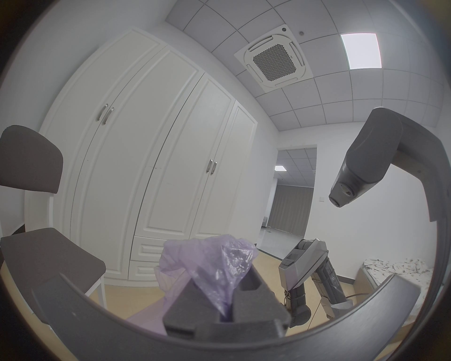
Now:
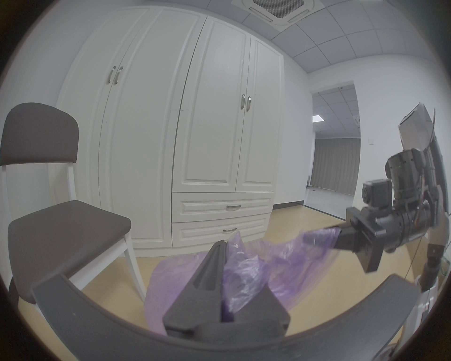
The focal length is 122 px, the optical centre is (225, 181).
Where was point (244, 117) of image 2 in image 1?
[207, 179]
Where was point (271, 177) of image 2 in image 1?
[223, 229]
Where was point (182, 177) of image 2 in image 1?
[145, 224]
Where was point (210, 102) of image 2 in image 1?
[181, 164]
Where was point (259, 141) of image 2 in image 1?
[217, 200]
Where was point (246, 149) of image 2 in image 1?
[203, 206]
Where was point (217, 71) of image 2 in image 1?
[194, 135]
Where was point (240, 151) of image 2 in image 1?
[198, 208]
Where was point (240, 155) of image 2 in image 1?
[198, 211]
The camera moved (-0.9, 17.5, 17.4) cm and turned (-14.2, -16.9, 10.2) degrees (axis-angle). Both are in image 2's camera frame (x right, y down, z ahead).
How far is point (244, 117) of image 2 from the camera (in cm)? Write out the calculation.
Same point in image 1: (207, 179)
Lens distortion: too large to triangulate
Depth ~ 73.8 cm
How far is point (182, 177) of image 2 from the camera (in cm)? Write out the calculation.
Same point in image 1: (145, 224)
Lens distortion: too large to triangulate
Depth ~ 64.2 cm
